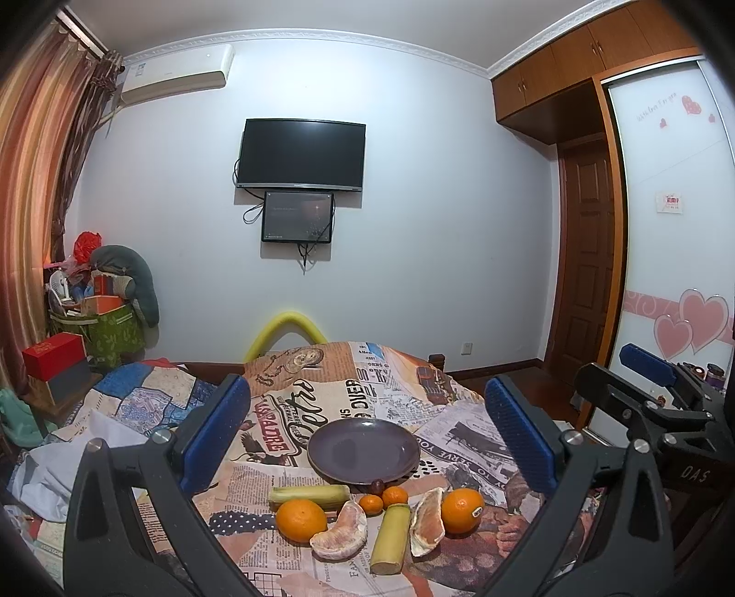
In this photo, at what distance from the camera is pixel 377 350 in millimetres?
930

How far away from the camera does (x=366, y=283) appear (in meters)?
1.731

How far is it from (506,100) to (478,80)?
32.3cm

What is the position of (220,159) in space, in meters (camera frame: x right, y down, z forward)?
(-0.887, -0.824, 1.384)

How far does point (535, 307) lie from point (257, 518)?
247.5 cm

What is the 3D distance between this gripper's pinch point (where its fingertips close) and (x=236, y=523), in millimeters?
322

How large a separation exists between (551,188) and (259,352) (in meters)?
2.660

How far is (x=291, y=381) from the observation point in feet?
2.356

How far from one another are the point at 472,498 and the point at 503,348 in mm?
2110

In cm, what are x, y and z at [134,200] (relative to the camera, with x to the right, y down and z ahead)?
(-149.4, -61.2, 126.0)

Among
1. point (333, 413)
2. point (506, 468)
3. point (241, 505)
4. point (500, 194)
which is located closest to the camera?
point (241, 505)

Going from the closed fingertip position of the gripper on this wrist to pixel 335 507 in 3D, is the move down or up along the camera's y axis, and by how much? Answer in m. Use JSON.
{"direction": "down", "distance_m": 0.254}

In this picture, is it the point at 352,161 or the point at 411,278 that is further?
the point at 411,278

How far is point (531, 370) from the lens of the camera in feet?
7.134

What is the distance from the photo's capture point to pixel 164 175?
51.03 inches

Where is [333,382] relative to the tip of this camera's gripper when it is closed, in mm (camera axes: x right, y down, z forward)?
(-93, 192, 590)

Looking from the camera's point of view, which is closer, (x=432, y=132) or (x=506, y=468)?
(x=506, y=468)

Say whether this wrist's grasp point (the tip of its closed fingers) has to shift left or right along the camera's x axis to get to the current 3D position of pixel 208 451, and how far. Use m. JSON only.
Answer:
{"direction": "left", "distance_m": 0.052}

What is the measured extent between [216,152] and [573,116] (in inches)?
94.16

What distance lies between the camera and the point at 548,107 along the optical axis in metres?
1.300

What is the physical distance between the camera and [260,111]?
1.385 m

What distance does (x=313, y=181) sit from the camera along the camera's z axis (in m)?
1.484

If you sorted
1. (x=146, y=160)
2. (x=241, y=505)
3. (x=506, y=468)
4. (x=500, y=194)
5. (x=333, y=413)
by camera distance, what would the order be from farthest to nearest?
(x=500, y=194), (x=146, y=160), (x=333, y=413), (x=506, y=468), (x=241, y=505)

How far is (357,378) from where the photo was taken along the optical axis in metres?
0.757

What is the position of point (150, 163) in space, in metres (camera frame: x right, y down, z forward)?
(-1.395, -0.852, 1.251)

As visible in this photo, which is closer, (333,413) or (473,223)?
(333,413)

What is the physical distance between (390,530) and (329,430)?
0.264 m
